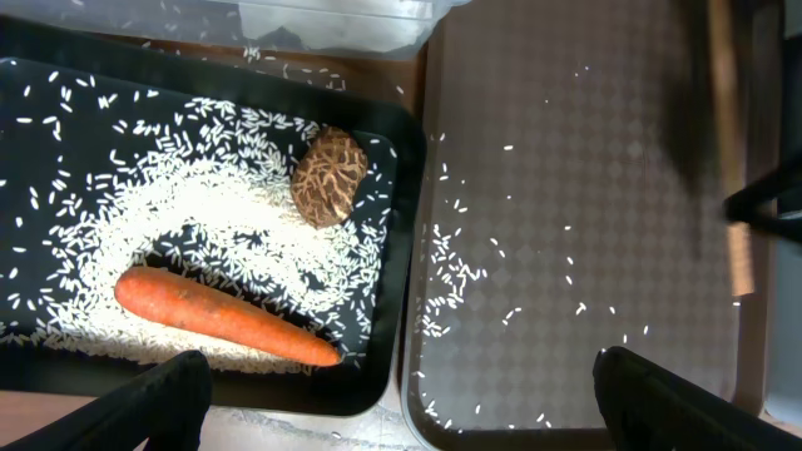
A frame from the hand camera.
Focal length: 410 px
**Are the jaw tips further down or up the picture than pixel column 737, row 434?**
In the picture, the jaw tips appear further up.

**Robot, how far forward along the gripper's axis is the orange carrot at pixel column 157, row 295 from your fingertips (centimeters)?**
11.6 cm.

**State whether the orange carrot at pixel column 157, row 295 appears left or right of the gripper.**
I'd say left.

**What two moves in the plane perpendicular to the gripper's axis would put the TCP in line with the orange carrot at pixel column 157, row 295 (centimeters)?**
It's 13.8 cm left and 6.3 cm down in the gripper's frame.

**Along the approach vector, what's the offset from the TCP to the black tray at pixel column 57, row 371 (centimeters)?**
Still 9.8 cm.

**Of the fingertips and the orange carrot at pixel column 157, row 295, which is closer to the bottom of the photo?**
The fingertips are nearer the bottom of the photo than the orange carrot at pixel column 157, row 295.

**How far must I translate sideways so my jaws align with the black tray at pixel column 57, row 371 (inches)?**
Something like 7.7 in left.

